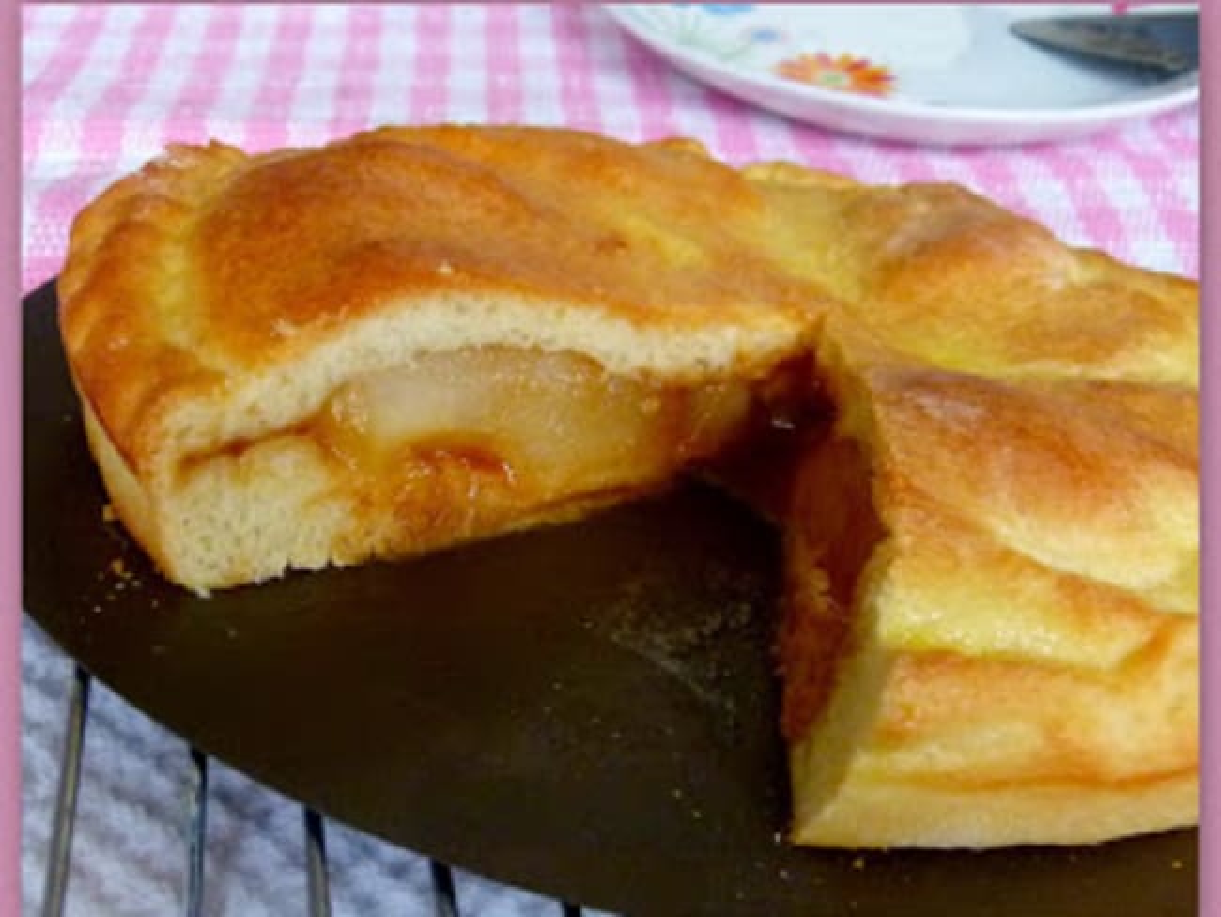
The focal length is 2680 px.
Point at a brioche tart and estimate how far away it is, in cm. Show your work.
Position in the image: (671, 371)
Edge pixels: (79, 239), (1197, 587)
Size in the image = sqrt((1197 - 79)^2 + (587 - 239)^2) = 1171 px
True size: about 18.0 cm
Depth = focal length * true size / size in the image = 2680 * 18.0 / 1171 = 41.2 cm
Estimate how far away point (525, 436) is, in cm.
42.7
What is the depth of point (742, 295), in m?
0.433
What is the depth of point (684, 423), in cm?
44.0
